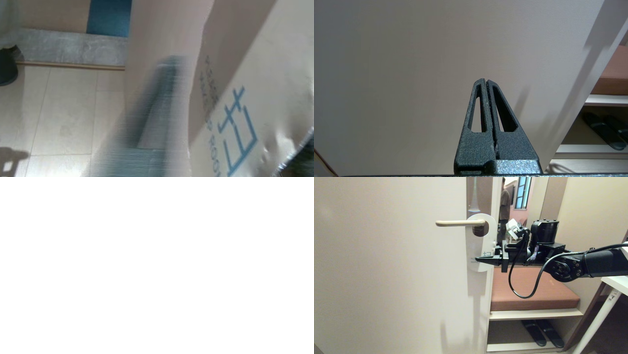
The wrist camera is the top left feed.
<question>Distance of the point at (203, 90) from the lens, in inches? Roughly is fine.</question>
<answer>Approximately 5 inches</answer>
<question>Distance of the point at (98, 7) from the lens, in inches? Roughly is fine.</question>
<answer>Approximately 64 inches</answer>
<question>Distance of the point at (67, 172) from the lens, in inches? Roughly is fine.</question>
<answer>Approximately 40 inches</answer>
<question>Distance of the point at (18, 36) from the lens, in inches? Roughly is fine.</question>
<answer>Approximately 51 inches</answer>
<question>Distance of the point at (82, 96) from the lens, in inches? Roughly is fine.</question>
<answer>Approximately 48 inches</answer>
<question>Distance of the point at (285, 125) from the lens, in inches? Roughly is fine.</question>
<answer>Approximately 3 inches</answer>
